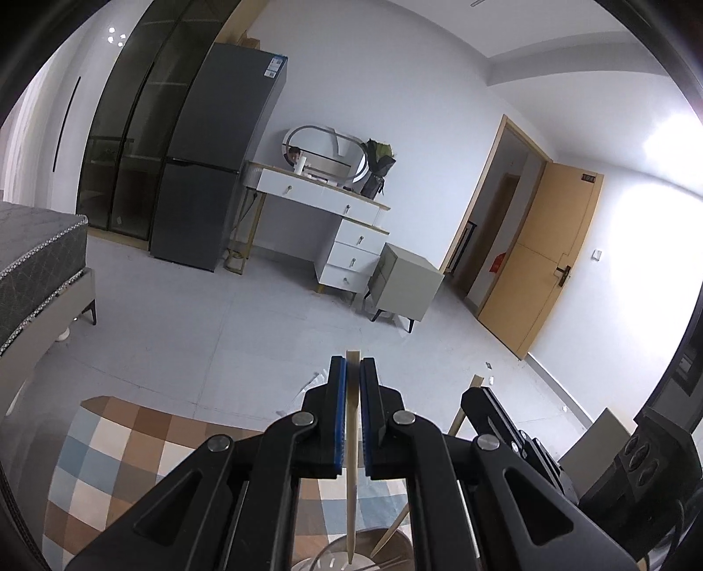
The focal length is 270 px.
Input: Is pixel 558,351 set back farther from the camera than pixel 240,268? (yes/no)
Output: Yes.
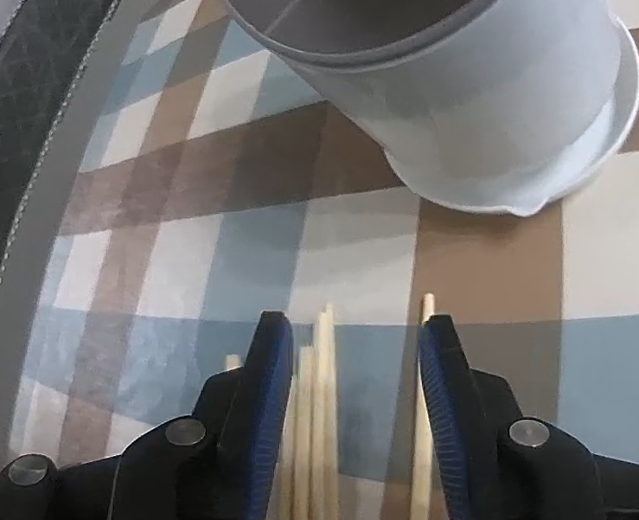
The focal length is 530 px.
Input: Is pixel 594,338 set back farther from the camera than pixel 239,501? (yes/no)
Output: Yes.
